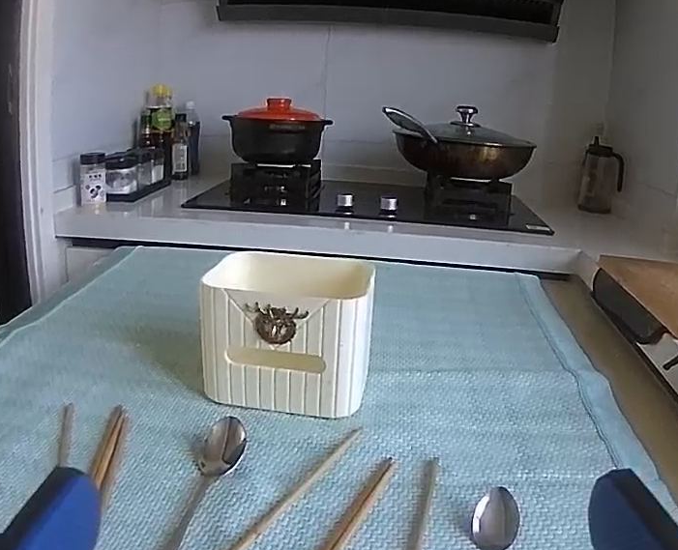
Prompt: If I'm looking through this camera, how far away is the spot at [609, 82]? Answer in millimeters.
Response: Its depth is about 1484 mm.

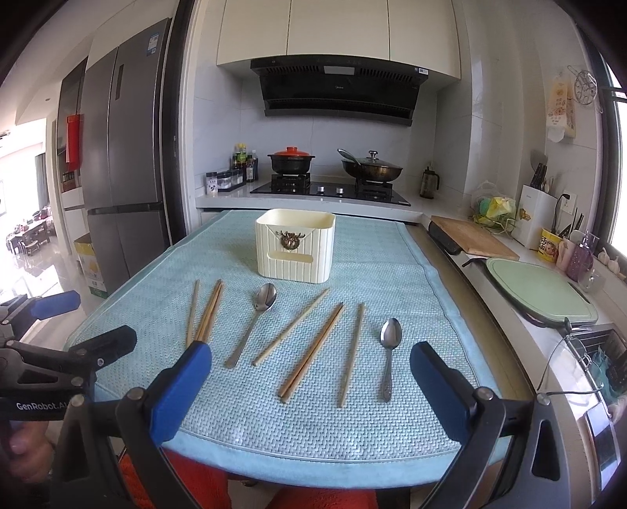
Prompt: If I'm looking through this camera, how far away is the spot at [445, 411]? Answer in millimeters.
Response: Its depth is about 69 mm.

